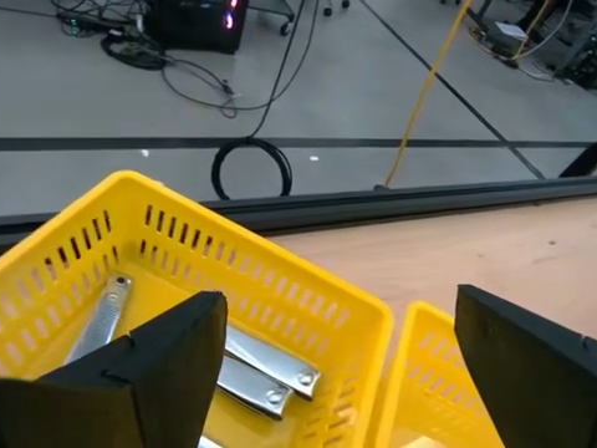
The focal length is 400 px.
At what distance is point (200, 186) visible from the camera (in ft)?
4.981

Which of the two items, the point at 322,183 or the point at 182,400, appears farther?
the point at 322,183

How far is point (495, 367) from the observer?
0.283 feet

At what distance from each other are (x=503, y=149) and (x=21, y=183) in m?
2.475

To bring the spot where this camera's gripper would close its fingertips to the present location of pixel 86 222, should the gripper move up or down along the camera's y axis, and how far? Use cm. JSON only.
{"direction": "up", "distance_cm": 2.1}

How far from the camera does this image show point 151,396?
0.211 ft

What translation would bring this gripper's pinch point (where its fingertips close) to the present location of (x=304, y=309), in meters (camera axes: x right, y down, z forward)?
(-0.008, 0.024, 0.098)

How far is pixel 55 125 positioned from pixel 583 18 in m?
4.536

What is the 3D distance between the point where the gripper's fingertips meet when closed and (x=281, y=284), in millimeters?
97

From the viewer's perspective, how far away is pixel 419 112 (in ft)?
8.100

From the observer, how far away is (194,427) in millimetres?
83

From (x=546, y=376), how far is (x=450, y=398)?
173 mm

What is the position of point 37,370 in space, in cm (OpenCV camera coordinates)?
(-11.6, 6.5, 17.8)

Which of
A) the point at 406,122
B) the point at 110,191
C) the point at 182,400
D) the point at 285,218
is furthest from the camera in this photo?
the point at 406,122

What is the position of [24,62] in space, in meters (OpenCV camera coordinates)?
(-1.160, -0.682, 1.707)

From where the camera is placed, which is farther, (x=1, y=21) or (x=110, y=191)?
(x=1, y=21)

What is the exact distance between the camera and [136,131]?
5.326 ft

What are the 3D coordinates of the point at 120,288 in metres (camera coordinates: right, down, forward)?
(-0.094, 0.034, 0.213)

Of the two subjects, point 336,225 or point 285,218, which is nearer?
point 285,218

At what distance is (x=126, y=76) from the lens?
1.848 m

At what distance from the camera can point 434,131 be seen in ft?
7.739

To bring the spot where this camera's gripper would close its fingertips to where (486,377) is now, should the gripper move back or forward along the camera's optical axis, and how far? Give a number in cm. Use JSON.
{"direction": "back", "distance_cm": 2.0}

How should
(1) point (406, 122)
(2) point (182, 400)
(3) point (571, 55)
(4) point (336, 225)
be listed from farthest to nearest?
(3) point (571, 55)
(1) point (406, 122)
(4) point (336, 225)
(2) point (182, 400)

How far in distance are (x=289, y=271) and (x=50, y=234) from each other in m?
0.105

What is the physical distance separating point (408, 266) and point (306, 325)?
116 mm

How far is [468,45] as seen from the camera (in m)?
3.744

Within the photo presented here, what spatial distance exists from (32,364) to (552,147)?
3.194 metres
